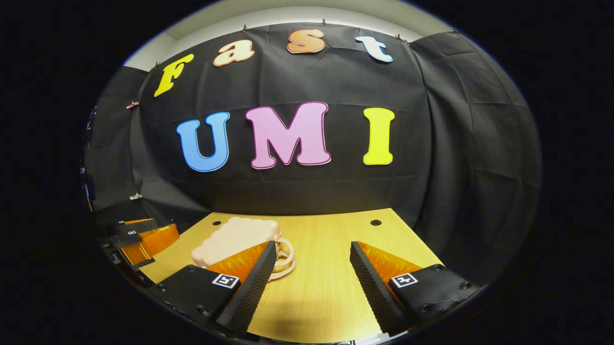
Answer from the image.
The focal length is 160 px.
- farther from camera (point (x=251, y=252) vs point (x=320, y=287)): point (x=320, y=287)
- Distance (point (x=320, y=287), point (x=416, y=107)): 102.1cm
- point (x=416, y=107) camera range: 63.1cm
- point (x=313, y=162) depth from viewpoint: 69.2cm
